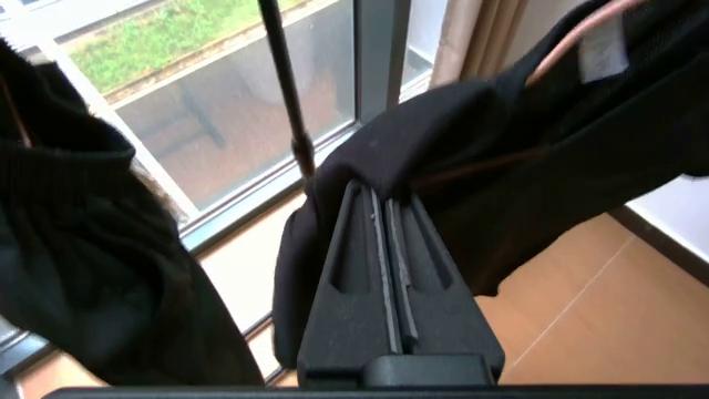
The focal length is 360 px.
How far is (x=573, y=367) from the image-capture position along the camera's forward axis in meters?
1.068

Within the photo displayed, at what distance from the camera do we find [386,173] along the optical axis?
0.402 ft

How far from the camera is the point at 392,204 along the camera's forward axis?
117 mm

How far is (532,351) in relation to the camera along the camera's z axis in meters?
1.090

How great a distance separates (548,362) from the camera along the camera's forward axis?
1.080 meters
